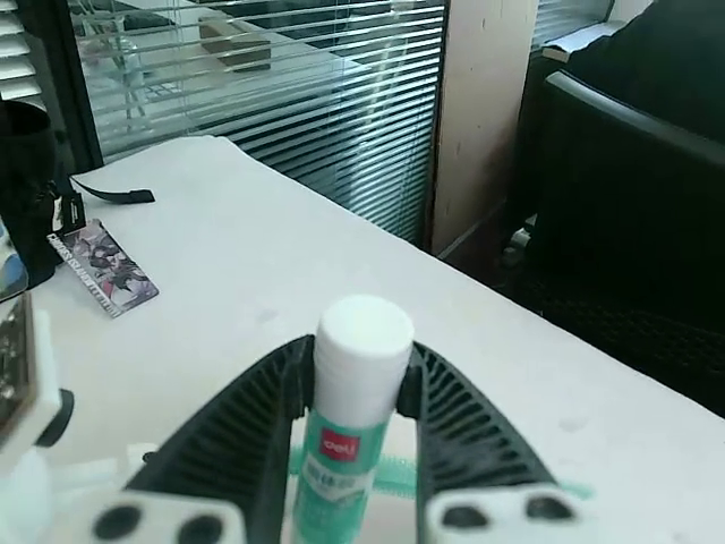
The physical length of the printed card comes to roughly 7.7 cm.
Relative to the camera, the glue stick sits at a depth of 12.1 cm.
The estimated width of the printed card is 4.3 cm.
